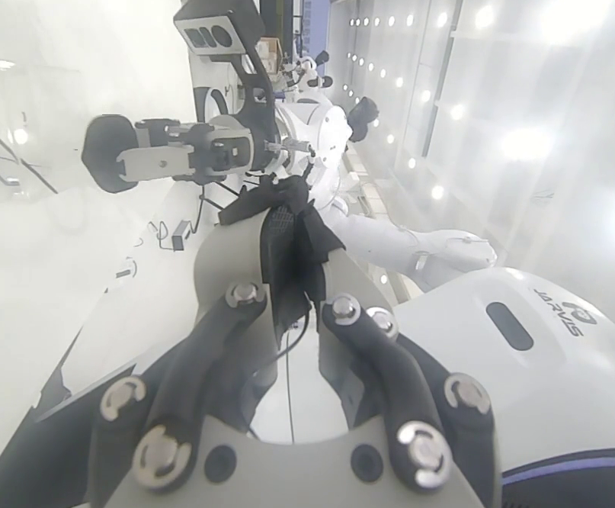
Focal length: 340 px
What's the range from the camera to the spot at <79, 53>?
13.2 inches

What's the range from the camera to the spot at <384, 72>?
254.4 inches

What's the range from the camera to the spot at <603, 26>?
137.4 inches

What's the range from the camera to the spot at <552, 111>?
160.6 inches

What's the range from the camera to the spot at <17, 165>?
10.6 inches

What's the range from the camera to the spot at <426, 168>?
239.2 inches

